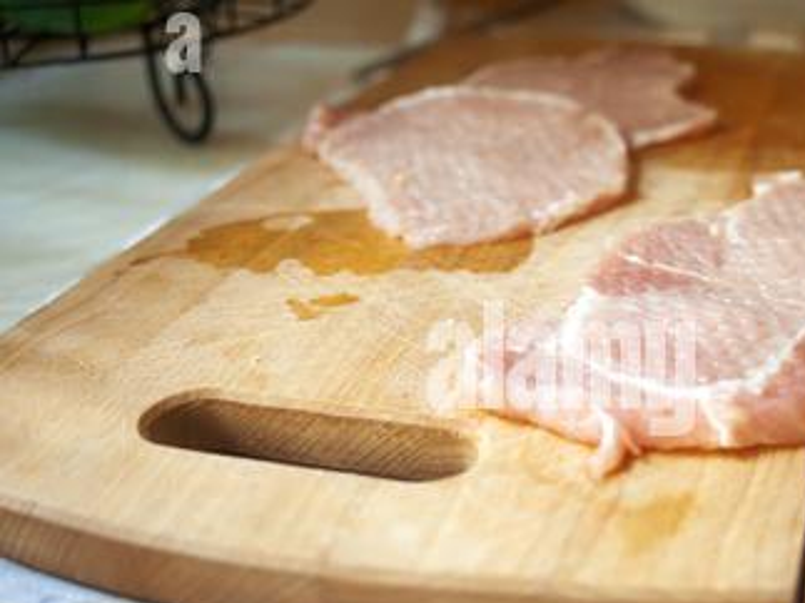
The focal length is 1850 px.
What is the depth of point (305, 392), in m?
0.539
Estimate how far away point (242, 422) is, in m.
0.542
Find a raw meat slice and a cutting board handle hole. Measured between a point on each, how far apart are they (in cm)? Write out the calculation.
Raw meat slice: pixel (704, 327), depth ≈ 55.0 cm
Cutting board handle hole: pixel (307, 437), depth ≈ 53.9 cm
Difference in the image plane ≈ 12.1 cm
Depth difference = 55.0 - 53.9 = 1.1 cm
Straight-line distance = sqrt(difference in the image plane^2 + depth difference^2) = sqrt(12.1^2 + 1.1^2) = 12.1 cm
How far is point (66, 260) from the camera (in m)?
0.663
